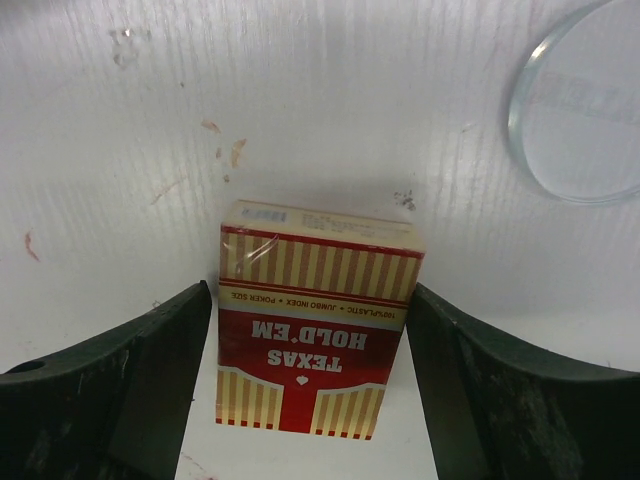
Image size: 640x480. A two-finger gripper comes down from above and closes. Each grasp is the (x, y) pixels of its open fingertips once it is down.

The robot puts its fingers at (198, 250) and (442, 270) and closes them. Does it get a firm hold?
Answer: Yes

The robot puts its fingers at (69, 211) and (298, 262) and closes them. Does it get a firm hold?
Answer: No

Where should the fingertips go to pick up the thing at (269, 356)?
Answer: [[198, 305], [418, 335]]

